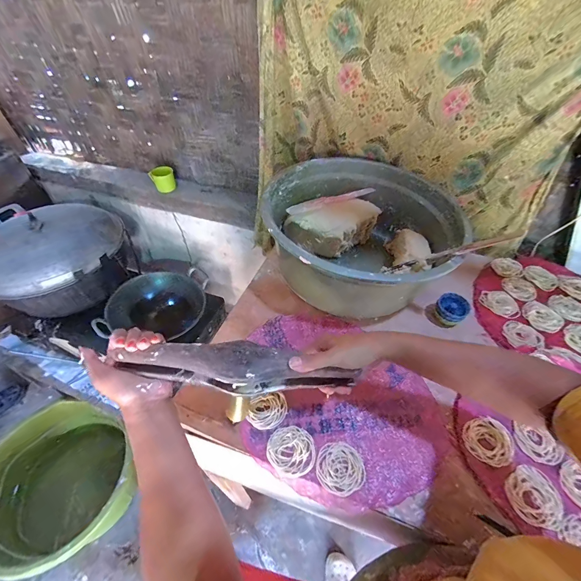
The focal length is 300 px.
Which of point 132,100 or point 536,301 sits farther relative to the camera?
point 132,100

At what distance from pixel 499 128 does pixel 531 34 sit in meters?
0.15

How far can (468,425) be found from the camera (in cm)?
50.6

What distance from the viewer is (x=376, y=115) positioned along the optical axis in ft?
2.40

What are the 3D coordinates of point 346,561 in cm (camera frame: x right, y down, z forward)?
(19.3, 94.1, 105.8)

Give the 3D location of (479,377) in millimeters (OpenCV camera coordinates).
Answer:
(227, 104, 367)

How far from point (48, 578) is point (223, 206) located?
1436mm

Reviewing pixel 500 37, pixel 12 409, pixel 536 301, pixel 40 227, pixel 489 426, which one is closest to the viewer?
pixel 489 426

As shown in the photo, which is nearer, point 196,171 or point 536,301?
point 536,301

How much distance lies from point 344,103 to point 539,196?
529mm

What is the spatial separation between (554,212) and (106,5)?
1.35 metres

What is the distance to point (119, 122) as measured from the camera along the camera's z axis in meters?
1.13

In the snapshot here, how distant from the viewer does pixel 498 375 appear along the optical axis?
1.172 ft

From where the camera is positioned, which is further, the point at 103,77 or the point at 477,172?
the point at 103,77

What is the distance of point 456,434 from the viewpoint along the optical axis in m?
0.50

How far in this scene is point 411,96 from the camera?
68.5 centimetres

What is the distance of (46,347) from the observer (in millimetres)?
1100

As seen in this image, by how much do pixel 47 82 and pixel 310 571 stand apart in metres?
2.01

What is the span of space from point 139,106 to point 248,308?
89.6cm

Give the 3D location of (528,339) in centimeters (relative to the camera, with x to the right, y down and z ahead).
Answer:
(48.3, 9.9, 61.8)

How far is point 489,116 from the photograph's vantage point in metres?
0.64

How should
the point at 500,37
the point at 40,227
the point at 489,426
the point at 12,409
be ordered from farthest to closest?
the point at 12,409 → the point at 40,227 → the point at 500,37 → the point at 489,426

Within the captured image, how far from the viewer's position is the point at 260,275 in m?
0.72
